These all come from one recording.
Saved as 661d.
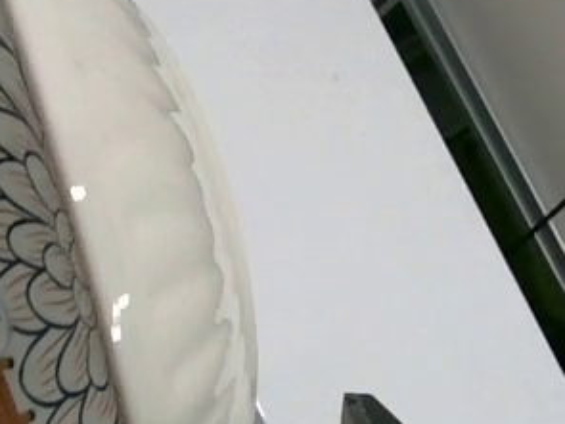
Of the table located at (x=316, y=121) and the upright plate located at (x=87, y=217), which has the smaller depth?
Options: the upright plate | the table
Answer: the upright plate
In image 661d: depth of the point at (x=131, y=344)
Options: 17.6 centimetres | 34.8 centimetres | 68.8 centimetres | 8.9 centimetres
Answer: 8.9 centimetres
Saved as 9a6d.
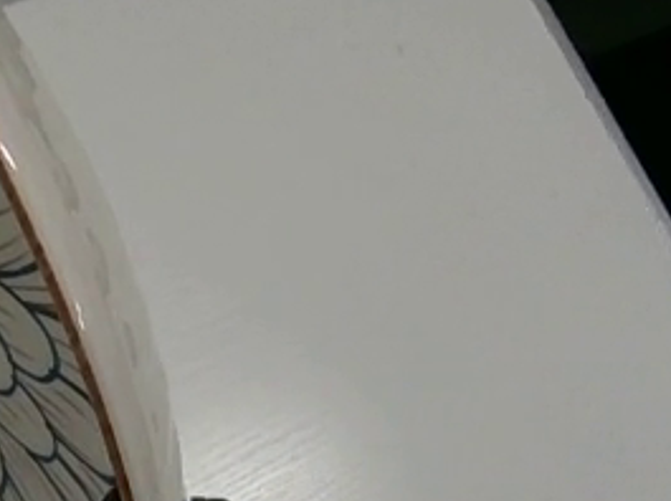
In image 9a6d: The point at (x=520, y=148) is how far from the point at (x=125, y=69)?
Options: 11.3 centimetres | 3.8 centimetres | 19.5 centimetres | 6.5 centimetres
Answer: 19.5 centimetres
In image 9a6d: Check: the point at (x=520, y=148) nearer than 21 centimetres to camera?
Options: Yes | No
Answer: No
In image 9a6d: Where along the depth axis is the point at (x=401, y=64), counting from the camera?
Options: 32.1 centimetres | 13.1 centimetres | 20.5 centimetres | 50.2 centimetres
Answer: 50.2 centimetres
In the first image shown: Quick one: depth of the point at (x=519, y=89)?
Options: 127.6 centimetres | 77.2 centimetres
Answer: 77.2 centimetres
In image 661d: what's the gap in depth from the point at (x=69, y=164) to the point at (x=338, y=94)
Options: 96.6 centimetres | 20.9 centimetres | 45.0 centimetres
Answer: 45.0 centimetres
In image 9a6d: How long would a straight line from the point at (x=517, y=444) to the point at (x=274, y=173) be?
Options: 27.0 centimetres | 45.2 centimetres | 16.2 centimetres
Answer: 16.2 centimetres
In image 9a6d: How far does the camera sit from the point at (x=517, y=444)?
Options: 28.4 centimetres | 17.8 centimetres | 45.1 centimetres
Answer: 45.1 centimetres
